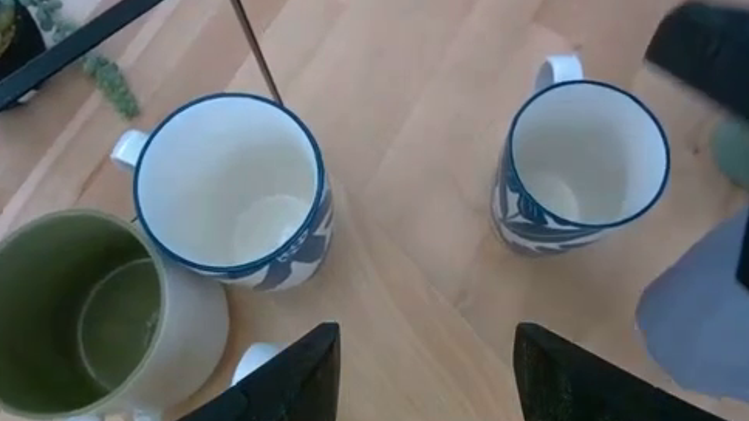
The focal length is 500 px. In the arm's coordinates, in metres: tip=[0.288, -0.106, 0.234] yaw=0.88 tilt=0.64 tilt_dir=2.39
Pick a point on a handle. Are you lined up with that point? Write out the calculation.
Handle: at (132, 141)
Going straight down, the gripper lands at: (383, 381)
Error right in the image ≈ -0.128 m
Error up in the image ≈ 0.113 m
Image right, in the arm's axes = (cos(yaw), sin(yaw)) = (cos(0.88), sin(0.88)) = (0.637, 0.771)
Image up, in the arm's axes = (-sin(yaw), cos(yaw)) = (-0.771, 0.637)
Move = error right * image right + error up * image up = -0.128 * (0.637, 0.771) + 0.113 * (-0.771, 0.637) = (-0.169, -0.027) m
New position = tip + move = (0.288, -0.106) + (-0.169, -0.027) = (0.119, -0.133) m
Distance to move = sqrt((-0.169)^2 + (-0.027)^2) = 0.171 m
Lined up (within 0.02 m)? 0.171 >= 0.02, so no
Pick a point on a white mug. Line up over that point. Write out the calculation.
White mug: at (253, 178)
Going straight down, the gripper lands at: (383, 381)
Error right in the image ≈ -0.079 m
Error up in the image ≈ 0.115 m
Image right, in the arm's axes = (cos(yaw), sin(yaw)) = (cos(0.88), sin(0.88)) = (0.637, 0.771)
Image up, in the arm's axes = (-sin(yaw), cos(yaw)) = (-0.771, 0.637)
Move = error right * image right + error up * image up = -0.079 * (0.637, 0.771) + 0.115 * (-0.771, 0.637) = (-0.139, 0.012) m
New position = tip + move = (0.288, -0.106) + (-0.139, 0.012) = (0.149, -0.094) m
Distance to move = sqrt((-0.139)^2 + 0.012^2) = 0.140 m
Lined up before the move (within 0.02 m)? 0.140 >= 0.02, so no
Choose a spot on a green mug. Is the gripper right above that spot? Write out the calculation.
Green mug: at (93, 327)
Going straight down, the gripper lands at: (383, 381)
Error right in the image ≈ -0.177 m
Error up in the image ≈ 0.032 m
Image right, in the arm's axes = (cos(yaw), sin(yaw)) = (cos(0.88), sin(0.88)) = (0.637, 0.771)
Image up, in the arm's axes = (-sin(yaw), cos(yaw)) = (-0.771, 0.637)
Move = error right * image right + error up * image up = -0.177 * (0.637, 0.771) + 0.032 * (-0.771, 0.637) = (-0.137, -0.116) m
New position = tip + move = (0.288, -0.106) + (-0.137, -0.116) = (0.151, -0.222) m
Distance to move = sqrt((-0.137)^2 + (-0.116)^2) = 0.180 m
Lined up (within 0.02 m)? 0.180 >= 0.02, so no
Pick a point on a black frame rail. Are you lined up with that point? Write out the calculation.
Black frame rail: at (59, 56)
Going straight down, the gripper lands at: (383, 381)
Error right in the image ≈ -0.136 m
Error up in the image ≈ 0.121 m
Image right, in the arm's axes = (cos(yaw), sin(yaw)) = (cos(0.88), sin(0.88)) = (0.637, 0.771)
Image up, in the arm's axes = (-sin(yaw), cos(yaw)) = (-0.771, 0.637)
Move = error right * image right + error up * image up = -0.136 * (0.637, 0.771) + 0.121 * (-0.771, 0.637) = (-0.180, -0.028) m
New position = tip + move = (0.288, -0.106) + (-0.180, -0.028) = (0.108, -0.134) m
Distance to move = sqrt((-0.180)^2 + (-0.028)^2) = 0.182 m
Lined up (within 0.02 m)? 0.182 >= 0.02, so no
